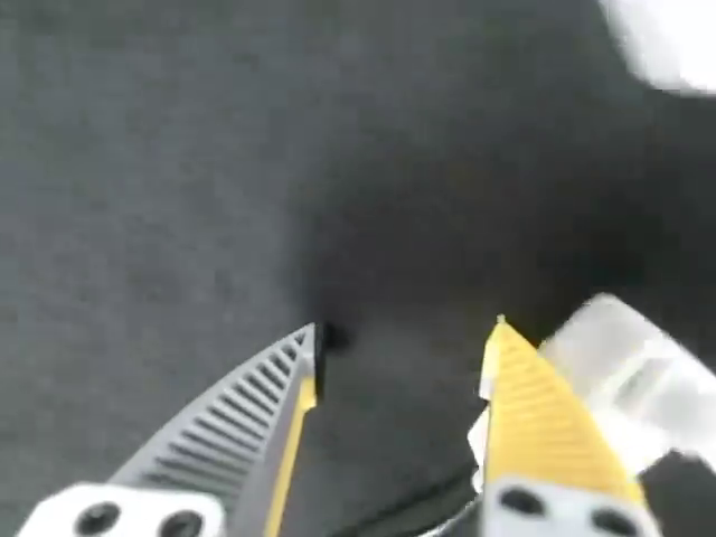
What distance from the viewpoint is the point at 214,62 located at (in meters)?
0.098

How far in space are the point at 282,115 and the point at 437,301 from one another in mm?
55

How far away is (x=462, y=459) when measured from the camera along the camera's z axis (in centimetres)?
14.2

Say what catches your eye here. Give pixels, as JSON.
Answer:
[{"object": "blurred white block", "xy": [628, 357]}]

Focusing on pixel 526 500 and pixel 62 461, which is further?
pixel 62 461

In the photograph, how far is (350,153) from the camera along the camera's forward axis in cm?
10.5

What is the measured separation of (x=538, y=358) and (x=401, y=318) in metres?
0.032

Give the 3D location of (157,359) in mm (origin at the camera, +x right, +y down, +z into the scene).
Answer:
(-47, 25, 128)

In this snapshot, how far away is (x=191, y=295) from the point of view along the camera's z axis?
0.394 feet

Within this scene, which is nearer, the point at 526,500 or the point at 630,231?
the point at 526,500

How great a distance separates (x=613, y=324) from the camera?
0.111m

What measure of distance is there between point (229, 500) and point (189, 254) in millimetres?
56

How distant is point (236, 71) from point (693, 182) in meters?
0.097

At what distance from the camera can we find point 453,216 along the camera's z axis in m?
0.111

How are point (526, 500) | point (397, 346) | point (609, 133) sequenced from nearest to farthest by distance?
point (526, 500) → point (609, 133) → point (397, 346)

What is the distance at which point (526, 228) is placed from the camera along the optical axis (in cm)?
11.2

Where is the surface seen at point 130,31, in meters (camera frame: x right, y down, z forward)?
(-0.040, -0.043, 0.095)

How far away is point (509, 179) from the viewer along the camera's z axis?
0.108 meters
